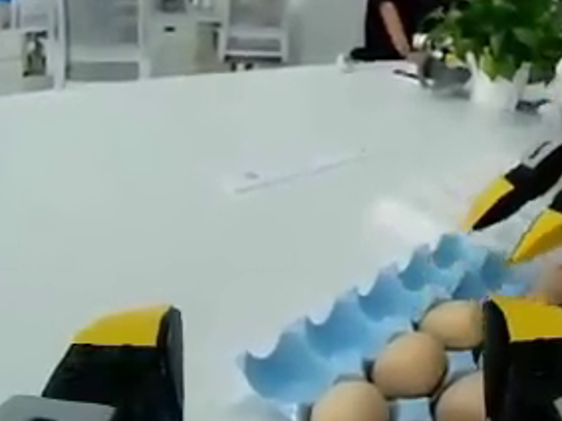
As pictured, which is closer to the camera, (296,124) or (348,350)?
(348,350)

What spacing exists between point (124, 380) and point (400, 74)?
4.191 ft

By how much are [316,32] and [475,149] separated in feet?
9.499

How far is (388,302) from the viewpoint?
304mm

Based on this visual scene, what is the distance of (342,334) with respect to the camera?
0.911ft

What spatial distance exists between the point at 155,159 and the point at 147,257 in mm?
227

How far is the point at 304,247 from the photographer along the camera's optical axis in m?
0.413

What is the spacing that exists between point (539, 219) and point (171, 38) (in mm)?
2561

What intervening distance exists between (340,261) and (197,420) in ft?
0.682

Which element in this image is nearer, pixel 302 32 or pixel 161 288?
pixel 161 288

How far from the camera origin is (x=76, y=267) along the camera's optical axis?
352 mm

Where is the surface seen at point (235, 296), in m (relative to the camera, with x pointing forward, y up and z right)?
(0.343, -0.072, -0.038)

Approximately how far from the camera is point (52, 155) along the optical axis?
0.547 meters

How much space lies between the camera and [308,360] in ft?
0.845

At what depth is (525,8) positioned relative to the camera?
744 mm

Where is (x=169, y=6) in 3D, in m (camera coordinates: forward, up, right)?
(3.086, 1.618, -0.958)

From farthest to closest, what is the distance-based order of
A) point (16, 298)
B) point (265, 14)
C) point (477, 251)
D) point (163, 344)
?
point (265, 14) > point (477, 251) > point (16, 298) > point (163, 344)

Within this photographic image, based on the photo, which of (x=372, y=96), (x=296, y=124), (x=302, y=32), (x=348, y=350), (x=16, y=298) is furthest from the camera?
(x=302, y=32)

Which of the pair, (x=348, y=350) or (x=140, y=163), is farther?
(x=140, y=163)

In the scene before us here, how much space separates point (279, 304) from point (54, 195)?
0.303 meters

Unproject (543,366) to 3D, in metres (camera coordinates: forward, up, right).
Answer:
(0.074, -0.037, 0.054)

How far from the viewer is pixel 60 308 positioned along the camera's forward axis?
11.95 inches

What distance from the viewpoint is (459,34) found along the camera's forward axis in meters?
0.852
